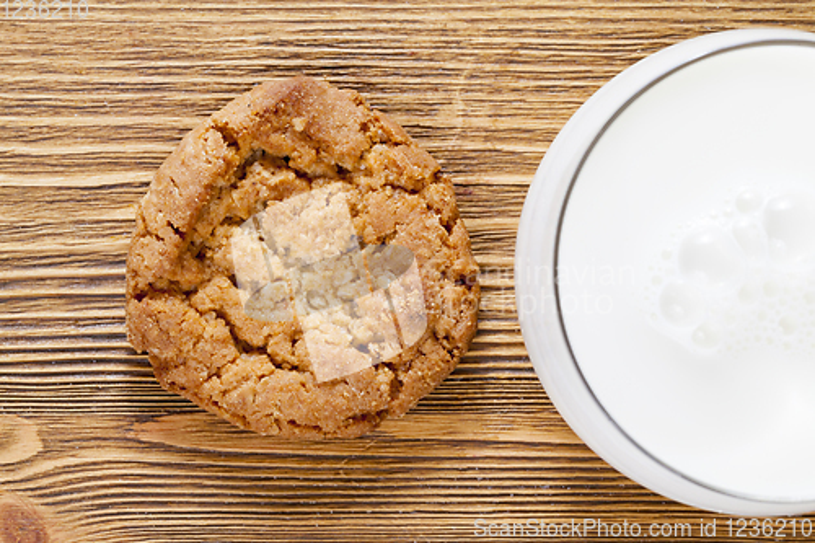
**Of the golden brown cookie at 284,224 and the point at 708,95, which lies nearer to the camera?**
the point at 708,95

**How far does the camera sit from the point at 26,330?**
18.2 centimetres

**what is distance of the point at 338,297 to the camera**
16.9 centimetres

